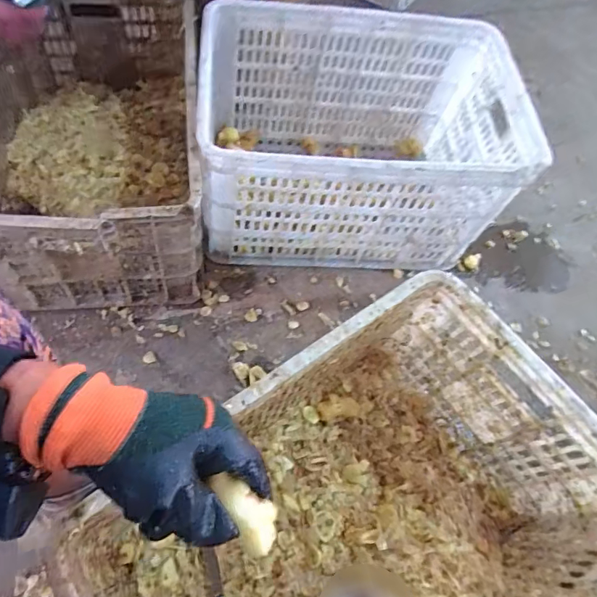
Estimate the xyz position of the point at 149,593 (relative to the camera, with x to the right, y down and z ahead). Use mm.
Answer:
(-191, 373, 551)

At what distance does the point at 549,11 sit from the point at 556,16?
0.99 inches

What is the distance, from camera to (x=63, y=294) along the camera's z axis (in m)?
0.71

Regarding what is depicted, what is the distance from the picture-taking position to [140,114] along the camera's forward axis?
889mm

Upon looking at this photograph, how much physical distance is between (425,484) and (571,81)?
1228mm

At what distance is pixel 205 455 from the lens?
0.798 feet

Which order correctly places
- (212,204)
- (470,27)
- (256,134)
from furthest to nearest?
(256,134) > (470,27) > (212,204)

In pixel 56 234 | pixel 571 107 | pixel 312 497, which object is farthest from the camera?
pixel 571 107

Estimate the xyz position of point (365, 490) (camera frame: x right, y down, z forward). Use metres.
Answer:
(0.091, 0.273, 0.651)

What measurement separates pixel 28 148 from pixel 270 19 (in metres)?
0.48

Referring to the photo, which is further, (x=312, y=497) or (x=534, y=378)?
(x=312, y=497)

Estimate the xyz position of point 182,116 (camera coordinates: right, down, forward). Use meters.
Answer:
(-0.240, -0.368, 0.907)

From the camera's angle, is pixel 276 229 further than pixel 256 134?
No

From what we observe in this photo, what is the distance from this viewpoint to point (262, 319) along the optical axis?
81.3 cm

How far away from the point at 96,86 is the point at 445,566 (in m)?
1.02

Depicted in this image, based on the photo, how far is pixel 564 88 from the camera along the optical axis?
1.30m

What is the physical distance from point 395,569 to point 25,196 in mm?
796

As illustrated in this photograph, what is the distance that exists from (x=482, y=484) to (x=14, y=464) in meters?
0.65

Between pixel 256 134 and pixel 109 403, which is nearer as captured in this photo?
pixel 109 403

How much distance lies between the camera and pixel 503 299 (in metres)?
0.93

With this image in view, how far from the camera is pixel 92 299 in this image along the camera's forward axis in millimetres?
740

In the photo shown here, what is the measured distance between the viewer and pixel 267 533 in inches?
10.45

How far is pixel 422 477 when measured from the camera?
66.1cm
